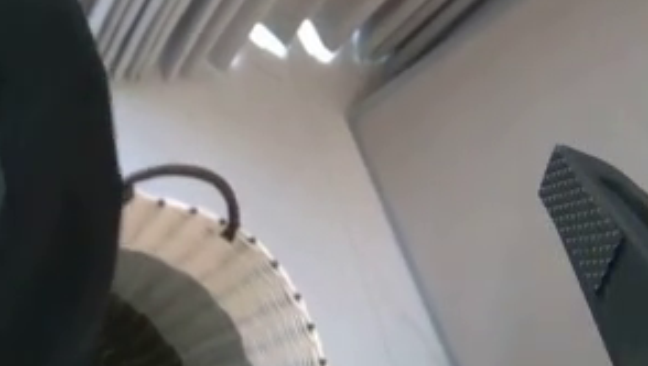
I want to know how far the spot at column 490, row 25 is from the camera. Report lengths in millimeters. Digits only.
1328
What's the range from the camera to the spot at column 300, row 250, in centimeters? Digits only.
134.8
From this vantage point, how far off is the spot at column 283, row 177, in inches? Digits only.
55.1
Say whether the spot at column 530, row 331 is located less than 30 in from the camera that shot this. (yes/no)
no
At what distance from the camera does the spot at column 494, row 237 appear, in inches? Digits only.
52.2
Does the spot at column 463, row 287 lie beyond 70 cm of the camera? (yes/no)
yes
